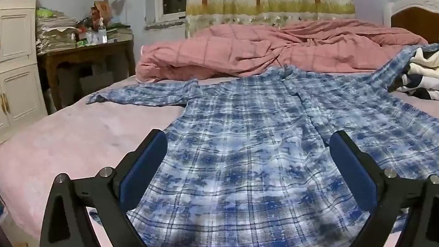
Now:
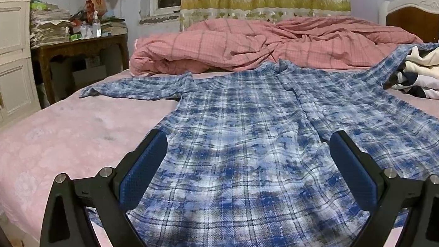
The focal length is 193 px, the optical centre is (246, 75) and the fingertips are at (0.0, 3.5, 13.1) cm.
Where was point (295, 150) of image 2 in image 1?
[299, 156]
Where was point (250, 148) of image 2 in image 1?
[254, 154]
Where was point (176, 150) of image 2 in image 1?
[182, 156]
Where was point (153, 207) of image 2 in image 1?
[159, 211]
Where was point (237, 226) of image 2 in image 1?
[240, 229]
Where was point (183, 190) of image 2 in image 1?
[188, 194]
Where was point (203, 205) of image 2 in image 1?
[208, 209]
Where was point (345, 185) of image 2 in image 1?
[347, 189]
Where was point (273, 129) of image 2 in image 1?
[277, 134]
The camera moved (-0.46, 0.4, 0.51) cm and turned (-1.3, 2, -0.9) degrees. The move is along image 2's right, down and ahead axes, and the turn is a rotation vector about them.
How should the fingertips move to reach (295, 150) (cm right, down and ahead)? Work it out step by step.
Match in image 1: (299, 156)
Lens distortion: too large to triangulate
Depth ~ 25.8 cm
Right of the camera ~ 7.1 cm
Down from the camera ~ 11.0 cm
From the fingertips = (right, down, depth) - fingertips = (7.1, 11.0, 25.8) - (0.0, 3.5, 13.1) = (7.1, 7.5, 12.7) cm
Between the fingers? no
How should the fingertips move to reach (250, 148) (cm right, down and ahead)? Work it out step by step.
Match in image 1: (254, 154)
Lens distortion: small
With the camera's turn undone = (254, 154) rotated by (1.3, -2, 0.9) degrees = (246, 149)
Parallax in x = 246 - 250 = -4 px, too small to triangulate
Depth ~ 26.7 cm
Right of the camera ~ 0.5 cm
Down from the camera ~ 10.7 cm
From the fingertips = (right, down, depth) - fingertips = (0.5, 10.7, 26.7) - (0.0, 3.5, 13.1) = (0.5, 7.2, 13.6) cm
Between the fingers? no
